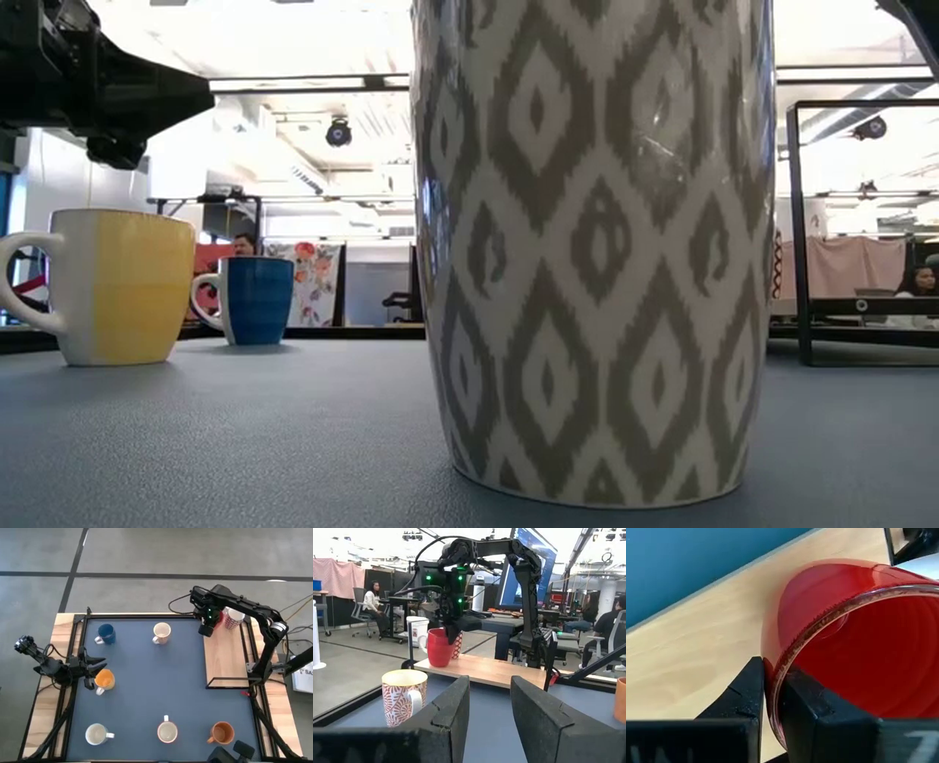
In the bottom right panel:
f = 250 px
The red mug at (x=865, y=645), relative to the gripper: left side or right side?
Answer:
right
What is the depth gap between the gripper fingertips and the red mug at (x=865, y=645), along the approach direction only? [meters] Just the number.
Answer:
0.044
